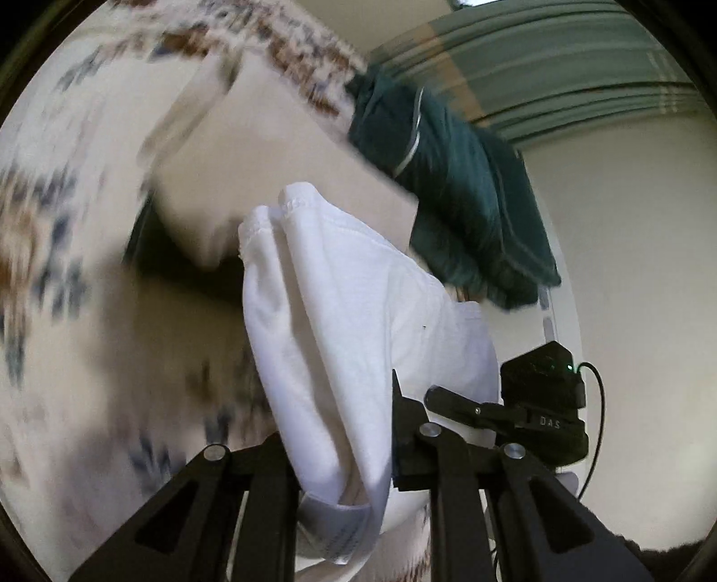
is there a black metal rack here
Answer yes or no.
no
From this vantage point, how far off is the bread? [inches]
no bread visible
Tell me the distance from the viewpoint to the dark green garment. [inches]
23.7 inches
